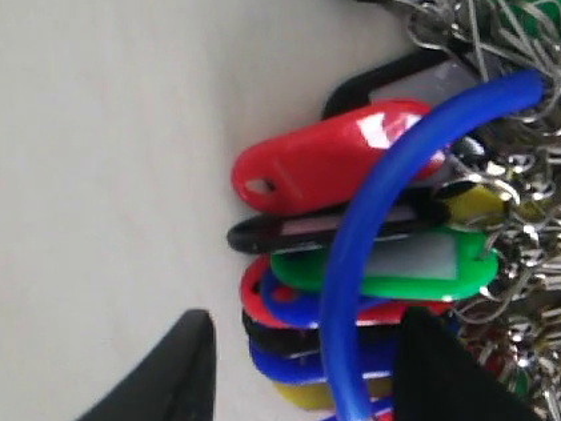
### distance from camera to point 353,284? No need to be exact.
about 0.12 metres

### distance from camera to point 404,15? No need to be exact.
about 0.13 metres

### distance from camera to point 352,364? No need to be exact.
about 0.13 metres

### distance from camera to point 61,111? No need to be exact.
about 0.14 metres

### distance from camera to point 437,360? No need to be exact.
about 0.10 metres

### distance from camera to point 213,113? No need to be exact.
about 0.14 metres

